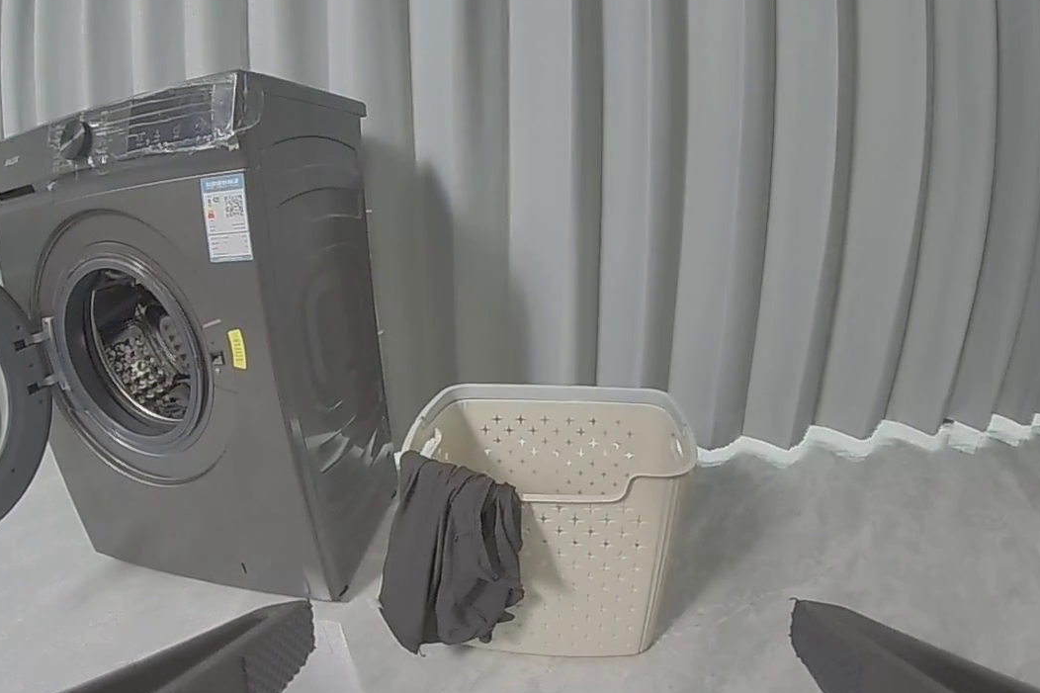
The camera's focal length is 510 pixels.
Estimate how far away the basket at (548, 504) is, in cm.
80.2
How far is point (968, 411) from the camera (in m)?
1.231
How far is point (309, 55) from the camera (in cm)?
101.0
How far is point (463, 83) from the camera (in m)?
1.006
